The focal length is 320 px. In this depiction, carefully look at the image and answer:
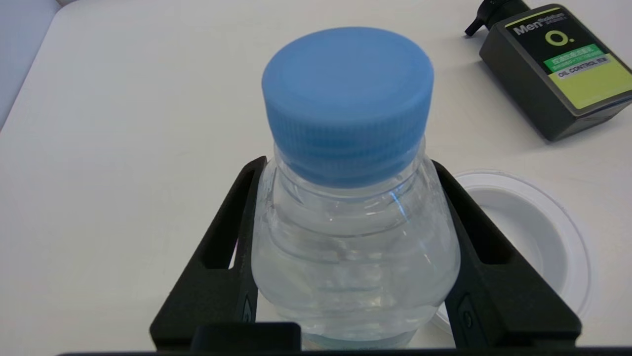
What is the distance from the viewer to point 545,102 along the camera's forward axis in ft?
0.779

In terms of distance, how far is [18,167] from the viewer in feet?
1.017

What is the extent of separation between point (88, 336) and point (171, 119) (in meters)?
0.194

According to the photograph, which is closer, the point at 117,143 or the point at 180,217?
the point at 180,217

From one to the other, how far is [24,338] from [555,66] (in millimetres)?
441

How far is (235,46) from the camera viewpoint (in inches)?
13.78

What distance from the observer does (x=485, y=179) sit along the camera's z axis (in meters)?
0.207

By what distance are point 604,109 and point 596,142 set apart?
35 millimetres

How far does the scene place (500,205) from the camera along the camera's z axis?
21.1 cm

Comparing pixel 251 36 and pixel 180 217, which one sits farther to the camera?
pixel 251 36

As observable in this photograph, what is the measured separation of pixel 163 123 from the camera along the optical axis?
1.023ft

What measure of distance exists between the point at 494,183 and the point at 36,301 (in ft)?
1.141

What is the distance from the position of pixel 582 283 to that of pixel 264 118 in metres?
0.260

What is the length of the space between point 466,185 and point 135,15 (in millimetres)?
440

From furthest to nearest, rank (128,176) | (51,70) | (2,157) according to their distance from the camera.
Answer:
(51,70), (2,157), (128,176)

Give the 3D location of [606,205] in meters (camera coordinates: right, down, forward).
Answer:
(0.203, 0.016, 0.223)

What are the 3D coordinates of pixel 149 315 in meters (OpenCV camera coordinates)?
(-0.124, 0.096, 0.229)

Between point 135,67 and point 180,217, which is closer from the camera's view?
point 180,217

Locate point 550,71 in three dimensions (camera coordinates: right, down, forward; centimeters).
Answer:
(17.0, -8.2, 23.3)

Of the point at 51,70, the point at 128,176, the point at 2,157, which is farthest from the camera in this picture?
the point at 51,70

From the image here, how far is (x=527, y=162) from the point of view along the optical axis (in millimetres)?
246

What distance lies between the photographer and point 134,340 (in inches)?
8.76

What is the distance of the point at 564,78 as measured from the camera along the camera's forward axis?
0.754 feet
